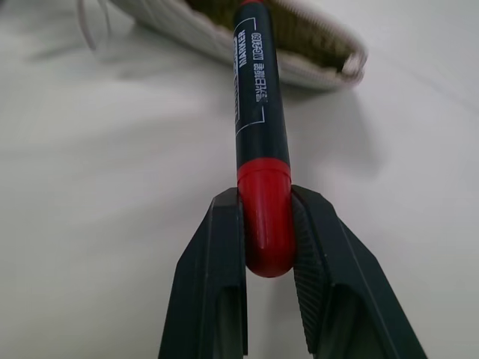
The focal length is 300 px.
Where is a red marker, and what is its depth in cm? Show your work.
Pixel: (262, 143)
Endpoints: (236, 140), (286, 136)
Apparent size = sqrt((286 - 236)**2 + (140 - 136)**2) = 50 px
True size ~ 1.7 cm
Depth = focal length * true size / apparent size = 300 * 1.7 / 50 = 10.2 cm
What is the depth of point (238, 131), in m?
0.103
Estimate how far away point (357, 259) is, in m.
0.063
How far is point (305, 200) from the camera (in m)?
0.082
